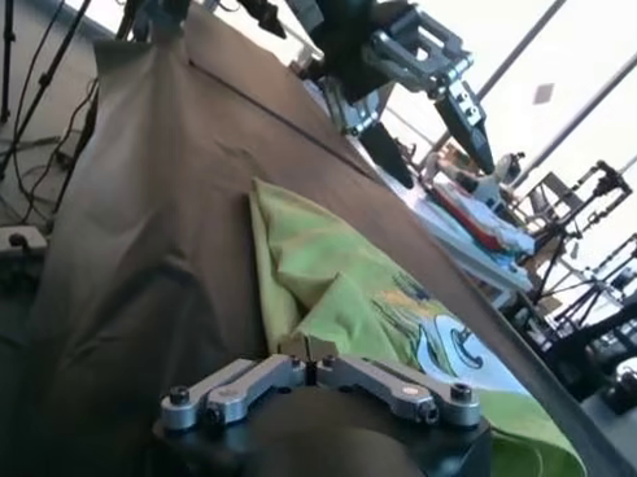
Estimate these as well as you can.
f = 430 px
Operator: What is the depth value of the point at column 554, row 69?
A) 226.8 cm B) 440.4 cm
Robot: B) 440.4 cm
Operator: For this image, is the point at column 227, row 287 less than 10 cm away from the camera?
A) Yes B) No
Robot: B) No
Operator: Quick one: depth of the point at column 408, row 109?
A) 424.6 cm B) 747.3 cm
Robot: A) 424.6 cm
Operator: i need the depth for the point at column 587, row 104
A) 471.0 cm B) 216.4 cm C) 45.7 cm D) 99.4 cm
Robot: A) 471.0 cm
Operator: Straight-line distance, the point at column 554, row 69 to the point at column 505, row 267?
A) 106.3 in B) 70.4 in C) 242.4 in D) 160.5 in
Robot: D) 160.5 in
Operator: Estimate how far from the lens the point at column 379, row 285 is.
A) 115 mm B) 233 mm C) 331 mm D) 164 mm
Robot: C) 331 mm
